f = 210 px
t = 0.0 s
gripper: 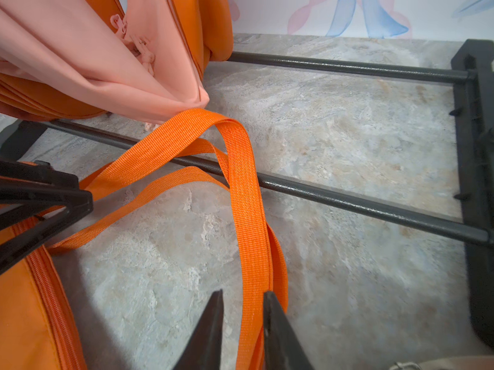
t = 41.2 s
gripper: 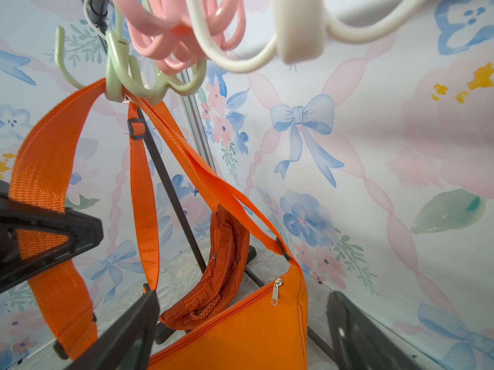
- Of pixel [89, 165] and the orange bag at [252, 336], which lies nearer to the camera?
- The orange bag at [252, 336], it seems.
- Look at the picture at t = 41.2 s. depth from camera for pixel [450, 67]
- 21.4 centimeters, roughly.
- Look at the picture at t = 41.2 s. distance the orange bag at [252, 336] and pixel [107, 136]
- Best guess: 56.5 centimeters.
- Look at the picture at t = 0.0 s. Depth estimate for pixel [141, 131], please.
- That's 29.7 centimeters.
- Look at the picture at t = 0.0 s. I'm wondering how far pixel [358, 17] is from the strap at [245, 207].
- ~36.2 centimeters
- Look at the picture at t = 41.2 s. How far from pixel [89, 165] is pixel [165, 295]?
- Around 38.1 centimeters.
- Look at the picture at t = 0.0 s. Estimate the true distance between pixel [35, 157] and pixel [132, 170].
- Somewhere around 24.7 centimeters.
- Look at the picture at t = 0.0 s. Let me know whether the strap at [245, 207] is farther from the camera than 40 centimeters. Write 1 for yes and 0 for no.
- 0
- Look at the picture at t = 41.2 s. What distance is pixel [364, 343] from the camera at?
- About 6.6 centimeters from the camera.
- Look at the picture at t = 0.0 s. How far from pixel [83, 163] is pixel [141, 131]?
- roughly 8.5 centimeters
